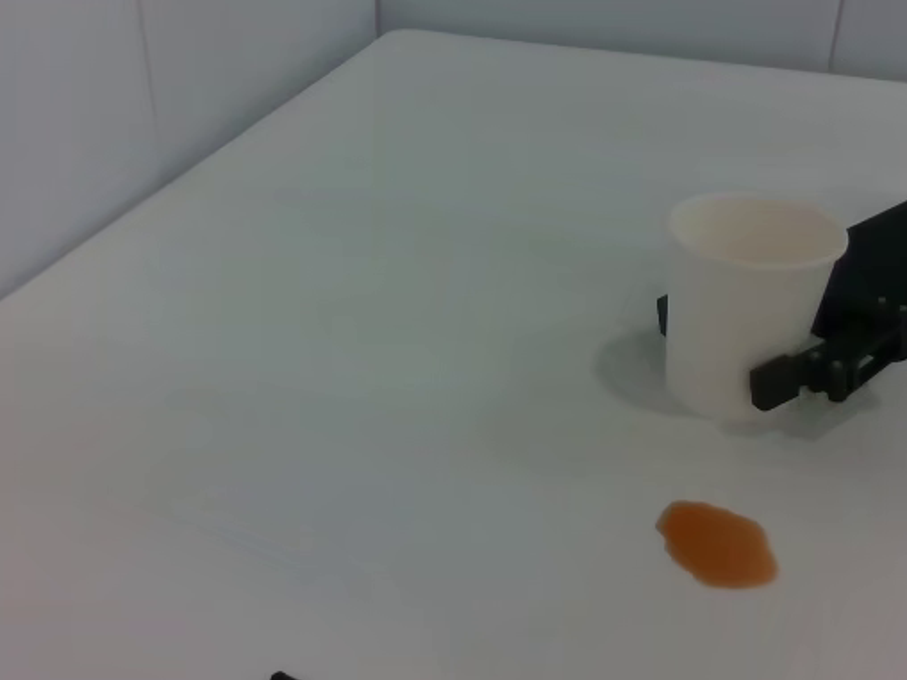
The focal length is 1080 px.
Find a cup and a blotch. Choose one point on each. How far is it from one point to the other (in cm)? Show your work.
Cup: pixel (752, 309), depth ≈ 42.4 cm
Blotch: pixel (716, 543), depth ≈ 40.0 cm
Difference across the image ≈ 8.9 cm
Depth difference = 42.4 - 40.0 = 2.4 cm
Total distance = √(difference across the image² + depth difference²) = √(8.9² + 2.4²) = 9.2 cm
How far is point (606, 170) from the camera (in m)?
0.698
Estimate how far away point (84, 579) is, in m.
0.375
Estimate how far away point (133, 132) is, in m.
0.623
